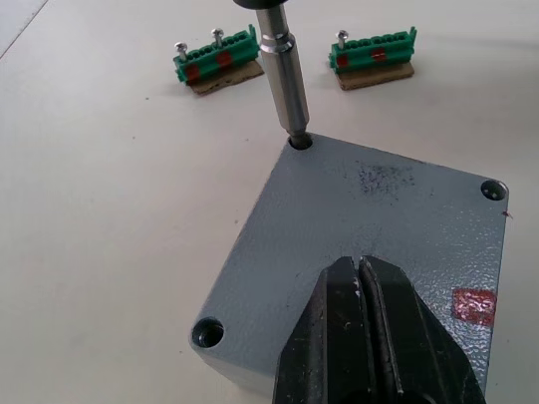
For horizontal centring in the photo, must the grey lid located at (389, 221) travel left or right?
left
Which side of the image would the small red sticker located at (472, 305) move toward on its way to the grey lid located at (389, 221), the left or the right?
left
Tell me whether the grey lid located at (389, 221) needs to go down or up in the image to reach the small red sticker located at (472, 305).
down
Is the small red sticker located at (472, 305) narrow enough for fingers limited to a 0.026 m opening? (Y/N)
Y
